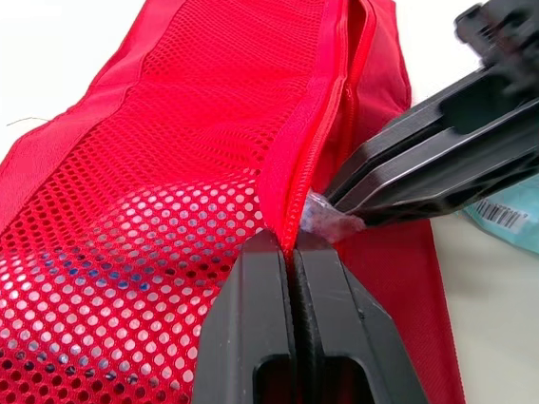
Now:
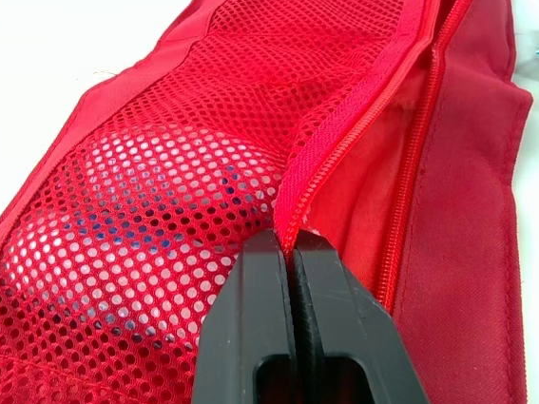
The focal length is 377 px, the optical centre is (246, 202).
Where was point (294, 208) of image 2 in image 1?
moved
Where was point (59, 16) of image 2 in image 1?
out of view
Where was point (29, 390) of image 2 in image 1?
out of view
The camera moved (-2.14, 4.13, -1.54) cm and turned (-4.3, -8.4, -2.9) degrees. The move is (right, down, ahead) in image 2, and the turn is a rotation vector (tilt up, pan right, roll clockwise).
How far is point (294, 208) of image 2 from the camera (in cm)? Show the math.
In image 1: it moved, so can't triangulate
Estimated depth ≈ 8.9 cm
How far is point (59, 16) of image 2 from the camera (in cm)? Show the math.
In image 1: out of view, so can't triangulate
Estimated depth ≈ 25.9 cm
